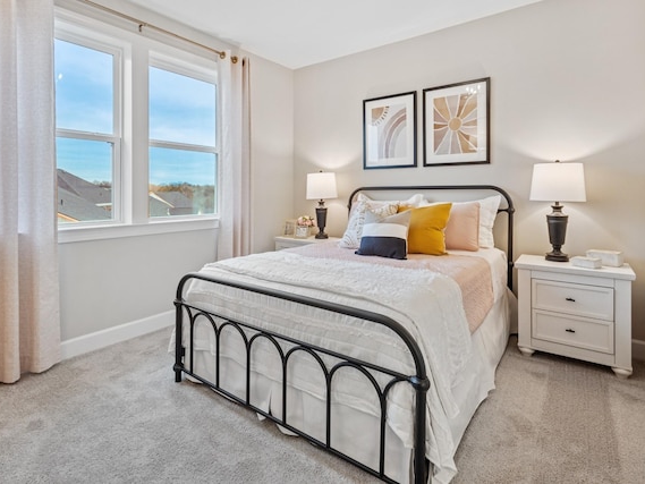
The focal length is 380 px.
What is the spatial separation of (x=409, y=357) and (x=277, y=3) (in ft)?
9.40

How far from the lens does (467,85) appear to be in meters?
3.28

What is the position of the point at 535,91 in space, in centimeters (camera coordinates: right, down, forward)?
(167, -118, 301)

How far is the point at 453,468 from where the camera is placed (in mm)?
1402

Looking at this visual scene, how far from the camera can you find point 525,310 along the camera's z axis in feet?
8.88

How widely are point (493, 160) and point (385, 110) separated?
3.78 feet

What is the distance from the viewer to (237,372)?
6.79ft

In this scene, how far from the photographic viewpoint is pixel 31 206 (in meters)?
2.40

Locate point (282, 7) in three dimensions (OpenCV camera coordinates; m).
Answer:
(-0.32, -1.87, 3.05)

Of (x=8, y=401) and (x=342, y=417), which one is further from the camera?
(x=8, y=401)

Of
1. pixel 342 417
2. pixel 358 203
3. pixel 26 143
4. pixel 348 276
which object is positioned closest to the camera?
pixel 342 417

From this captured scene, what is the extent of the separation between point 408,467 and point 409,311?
0.58 m

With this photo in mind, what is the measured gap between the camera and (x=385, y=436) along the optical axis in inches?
58.6

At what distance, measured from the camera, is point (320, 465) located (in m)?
1.62

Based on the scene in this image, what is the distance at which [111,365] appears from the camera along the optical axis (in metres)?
2.57

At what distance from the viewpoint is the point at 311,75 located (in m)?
4.36

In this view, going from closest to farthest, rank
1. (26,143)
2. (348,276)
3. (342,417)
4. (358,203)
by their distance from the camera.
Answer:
(342,417), (348,276), (26,143), (358,203)

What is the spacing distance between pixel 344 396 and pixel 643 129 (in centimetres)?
274

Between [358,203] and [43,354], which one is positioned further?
[358,203]

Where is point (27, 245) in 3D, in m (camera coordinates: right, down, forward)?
(-1.86, 0.02, 2.41)

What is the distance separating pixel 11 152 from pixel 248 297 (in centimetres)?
170

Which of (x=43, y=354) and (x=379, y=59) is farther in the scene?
(x=379, y=59)

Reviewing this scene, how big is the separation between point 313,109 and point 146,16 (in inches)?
73.1
